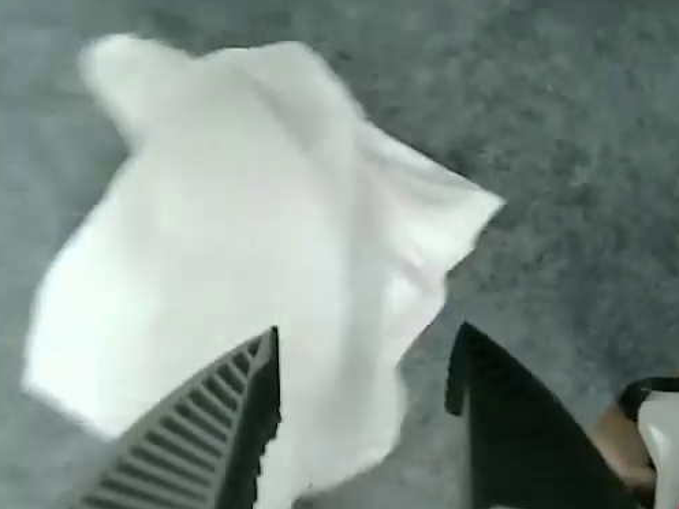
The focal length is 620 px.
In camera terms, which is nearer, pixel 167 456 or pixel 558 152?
pixel 167 456

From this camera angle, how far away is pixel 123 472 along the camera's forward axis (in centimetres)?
8.7

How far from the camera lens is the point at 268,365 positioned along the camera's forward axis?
0.387ft

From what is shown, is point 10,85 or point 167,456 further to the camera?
point 10,85

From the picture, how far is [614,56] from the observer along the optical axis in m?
0.227

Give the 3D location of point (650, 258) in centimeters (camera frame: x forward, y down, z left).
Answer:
(23.5, 0.2, -11.8)

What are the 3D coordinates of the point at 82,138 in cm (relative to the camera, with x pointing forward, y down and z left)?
(23.9, -4.5, 10.0)

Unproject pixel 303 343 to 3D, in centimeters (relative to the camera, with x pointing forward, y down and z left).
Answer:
(24.5, 3.5, 1.4)

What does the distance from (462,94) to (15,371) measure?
209 millimetres

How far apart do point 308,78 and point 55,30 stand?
0.321 feet

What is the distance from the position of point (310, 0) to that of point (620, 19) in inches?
4.45

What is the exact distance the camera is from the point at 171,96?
23.5 cm

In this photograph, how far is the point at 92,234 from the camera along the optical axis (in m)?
0.243

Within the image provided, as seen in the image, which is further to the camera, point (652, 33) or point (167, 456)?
point (652, 33)

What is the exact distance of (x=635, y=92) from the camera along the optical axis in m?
0.229

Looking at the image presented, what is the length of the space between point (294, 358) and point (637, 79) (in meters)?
0.166

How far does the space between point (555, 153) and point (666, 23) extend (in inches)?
2.35

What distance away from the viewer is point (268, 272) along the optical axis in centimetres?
24.2

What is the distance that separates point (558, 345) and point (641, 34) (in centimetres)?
11.9

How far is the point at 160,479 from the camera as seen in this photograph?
0.086 metres

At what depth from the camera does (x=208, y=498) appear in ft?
0.271
